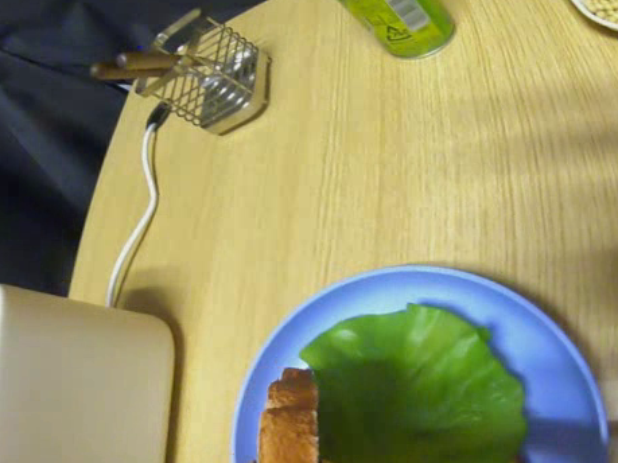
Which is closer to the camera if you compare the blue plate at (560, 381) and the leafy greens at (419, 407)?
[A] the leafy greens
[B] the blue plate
B
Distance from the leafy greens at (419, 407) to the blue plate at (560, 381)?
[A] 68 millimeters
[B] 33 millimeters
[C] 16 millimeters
A
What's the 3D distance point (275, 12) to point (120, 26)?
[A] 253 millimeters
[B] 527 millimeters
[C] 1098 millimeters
B
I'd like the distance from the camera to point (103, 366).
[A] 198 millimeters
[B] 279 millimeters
B
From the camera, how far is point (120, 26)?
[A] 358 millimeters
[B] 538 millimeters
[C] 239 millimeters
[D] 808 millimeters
D
